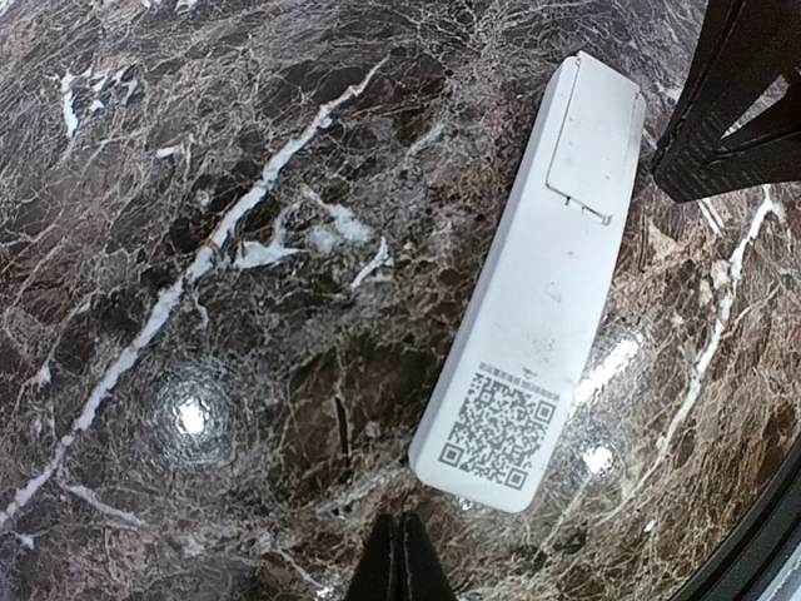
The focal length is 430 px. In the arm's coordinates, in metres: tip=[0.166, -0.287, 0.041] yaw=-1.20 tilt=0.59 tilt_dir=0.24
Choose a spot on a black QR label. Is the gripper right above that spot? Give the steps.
Black QR label: pixel (502, 425)
Spot straight below the gripper: (391, 495)
Offset right in the image ≈ 0.028 m
Offset up in the image ≈ 0.023 m
Image right, in the arm's axes = (cos(yaw), sin(yaw)) = (cos(-1.20), sin(-1.20)) = (0.362, -0.932)
Image up, in the arm's axes = (-sin(yaw), cos(yaw)) = (0.932, 0.362)
Move = offset right × image right + offset up × image up = 0.028 × (0.362, -0.932) + 0.023 × (0.932, 0.362) = (0.032, -0.018) m
New position = tip + move = (0.166, -0.287) + (0.032, -0.018) = (0.198, -0.305) m
Distance to move = √(0.032² + (-0.018)²) = 0.037 m
Lined up (within 0.02 m)? 0.037 ≥ 0.02, so no
